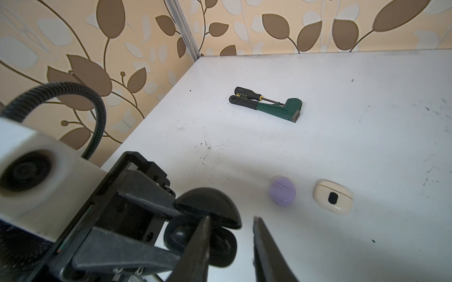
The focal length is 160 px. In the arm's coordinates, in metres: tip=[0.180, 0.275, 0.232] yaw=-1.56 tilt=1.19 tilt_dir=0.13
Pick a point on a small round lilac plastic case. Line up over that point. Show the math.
Small round lilac plastic case: at (282, 190)
Spot straight below the gripper: (232, 229)
Gap right in the image ≈ 0.040 m
Gap up in the image ≈ 0.106 m
Image right, in the arm's axes = (cos(yaw), sin(yaw)) = (cos(-1.56), sin(-1.56)) = (0.011, -1.000)
Image up, in the arm's axes = (-sin(yaw), cos(yaw)) = (1.000, 0.011)
Move = gap right × image right + gap up × image up = 0.040 × (0.011, -1.000) + 0.106 × (1.000, 0.011) = (0.106, -0.039) m
New position = tip + move = (0.180, 0.275) + (0.106, -0.039) = (0.286, 0.236) m
Distance to move = √(0.106² + (-0.039)²) = 0.113 m
Lined up to begin with (within 0.02 m)? 0.113 ≥ 0.02, so no
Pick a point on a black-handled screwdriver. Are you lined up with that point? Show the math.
Black-handled screwdriver: at (246, 93)
Spot straight below the gripper: (232, 229)
Gap right in the image ≈ -0.007 m, ignoring height (the point only appears right of the landing spot because of the viewpoint)
Gap up in the image ≈ 0.391 m
Image right, in the arm's axes = (cos(yaw), sin(yaw)) = (cos(-1.56), sin(-1.56)) = (0.011, -1.000)
Image up, in the arm's axes = (-sin(yaw), cos(yaw)) = (1.000, 0.011)
Move = gap right × image right + gap up × image up = -0.007 × (0.011, -1.000) + 0.391 × (1.000, 0.011) = (0.391, 0.011) m
New position = tip + move = (0.180, 0.275) + (0.391, 0.011) = (0.571, 0.286) m
Distance to move = √(0.391² + 0.011²) = 0.391 m
Lined up (within 0.02 m)? 0.391 ≥ 0.02, so no
